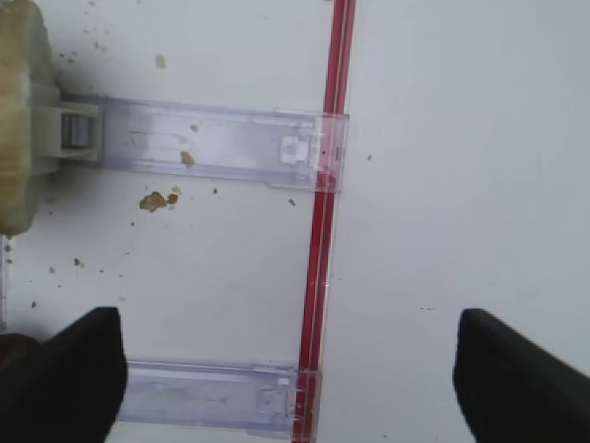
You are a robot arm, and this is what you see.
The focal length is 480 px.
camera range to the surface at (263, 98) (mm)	233
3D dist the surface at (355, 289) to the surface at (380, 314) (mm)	19
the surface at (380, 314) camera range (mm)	253
